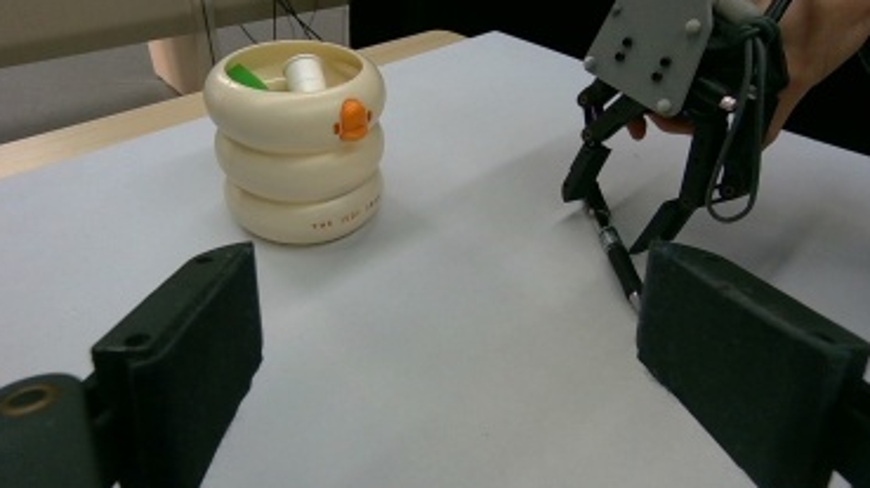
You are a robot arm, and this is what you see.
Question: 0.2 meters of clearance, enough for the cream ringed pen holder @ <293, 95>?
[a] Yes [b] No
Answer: a

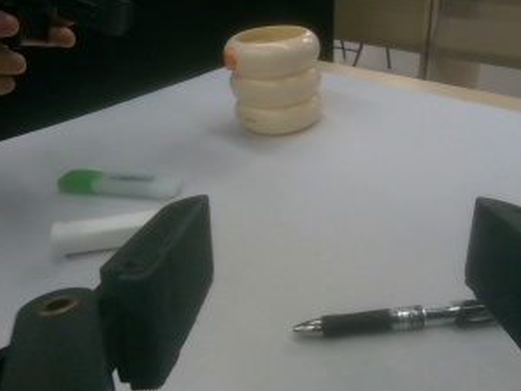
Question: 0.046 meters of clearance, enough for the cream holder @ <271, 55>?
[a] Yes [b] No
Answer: b

